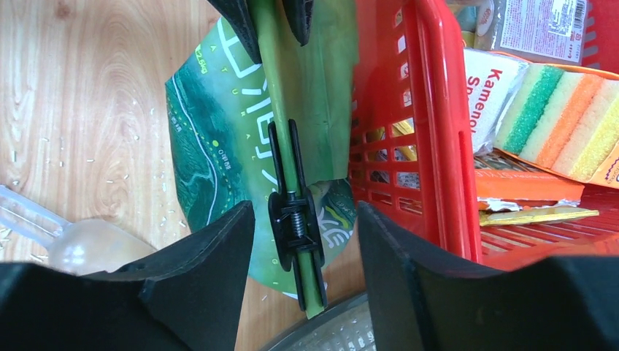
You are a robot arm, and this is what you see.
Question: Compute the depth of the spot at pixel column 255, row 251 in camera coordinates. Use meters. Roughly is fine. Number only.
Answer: 0.20

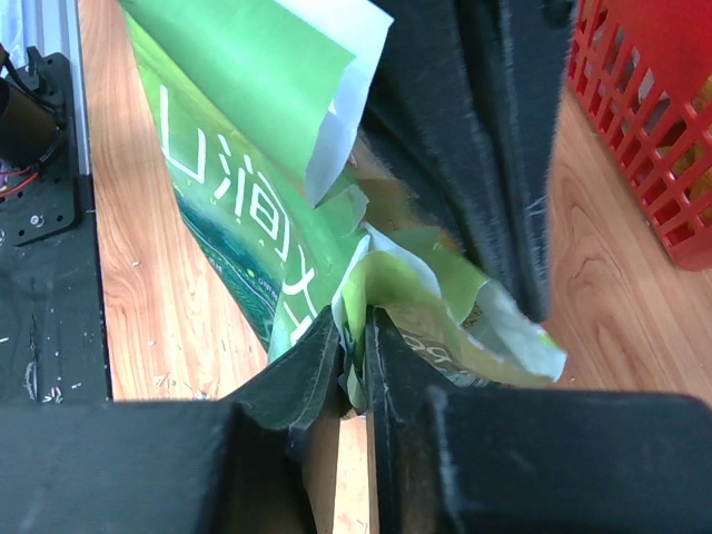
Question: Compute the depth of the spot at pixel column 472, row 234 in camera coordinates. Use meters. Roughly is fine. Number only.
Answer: 0.12

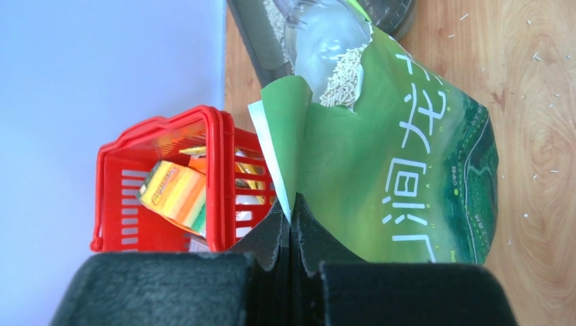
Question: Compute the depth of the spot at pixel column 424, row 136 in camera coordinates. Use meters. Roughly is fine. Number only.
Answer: 0.19

